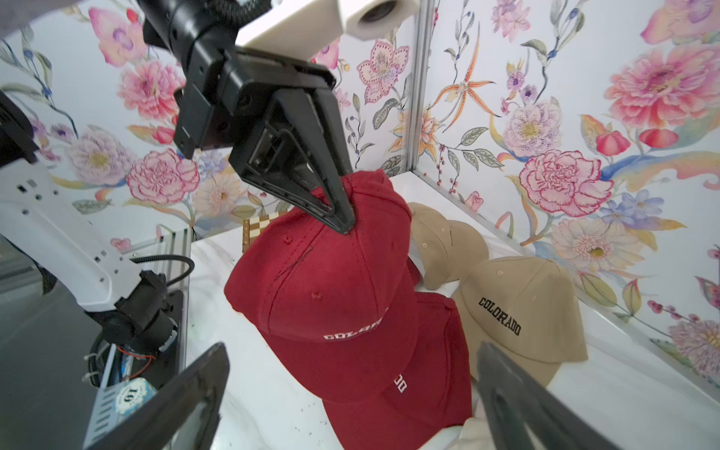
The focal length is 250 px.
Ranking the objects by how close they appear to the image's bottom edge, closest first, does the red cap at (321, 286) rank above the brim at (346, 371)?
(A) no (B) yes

(A)

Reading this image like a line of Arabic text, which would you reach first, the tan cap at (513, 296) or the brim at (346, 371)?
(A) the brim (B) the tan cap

(B)

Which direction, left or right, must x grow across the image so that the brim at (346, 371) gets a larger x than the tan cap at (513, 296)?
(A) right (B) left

(B)

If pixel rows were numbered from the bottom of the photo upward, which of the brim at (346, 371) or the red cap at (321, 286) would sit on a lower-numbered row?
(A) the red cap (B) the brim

(B)

